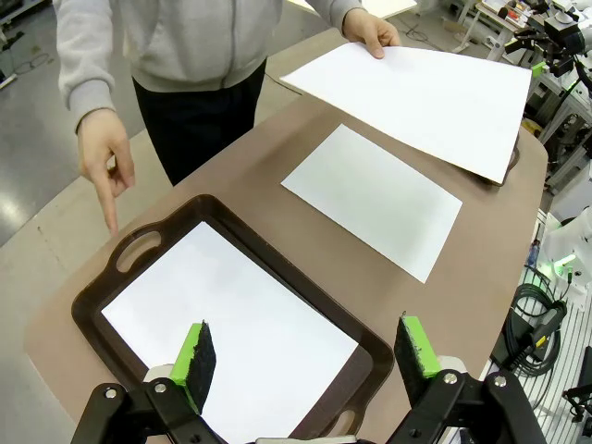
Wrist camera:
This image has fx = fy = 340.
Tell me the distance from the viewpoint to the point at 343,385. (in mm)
The camera is 417 millimetres from the point at 343,385.

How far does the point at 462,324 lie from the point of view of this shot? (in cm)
It's 48.6 centimetres away.

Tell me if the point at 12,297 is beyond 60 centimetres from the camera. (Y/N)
Y.

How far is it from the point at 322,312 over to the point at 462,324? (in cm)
Estimated: 24.3 centimetres.

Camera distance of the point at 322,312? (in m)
It's about 0.464 metres away.

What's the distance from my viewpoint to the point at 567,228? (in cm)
Around 68.6 centimetres.

